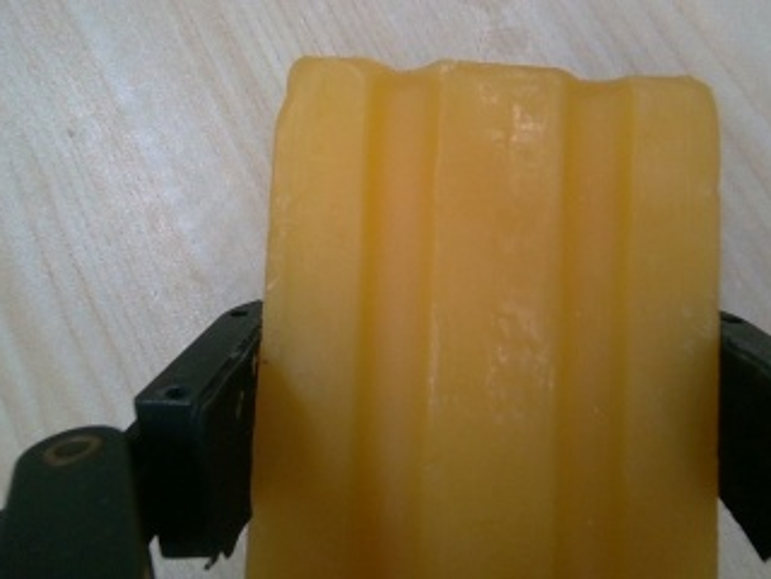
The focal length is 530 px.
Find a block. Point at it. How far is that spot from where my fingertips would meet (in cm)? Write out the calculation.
Where the fingertips would meet: at (464, 319), depth ≈ 11.2 cm
Block: at (492, 218), depth ≈ 7.5 cm
Ahead = object depth - fingertip depth = 7.5 - 11.2 = -3.7 cm
Right of the fingertips ≈ 0.1 cm
Down from the fingertips ≈ -1.7 cm
Total distance = √(ahead² + right² + down²) = √((-3.7)² + 0.1² + (-1.7)²) = 4.1 cm
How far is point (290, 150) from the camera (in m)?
0.08
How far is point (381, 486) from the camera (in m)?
0.07
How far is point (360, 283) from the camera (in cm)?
7.5
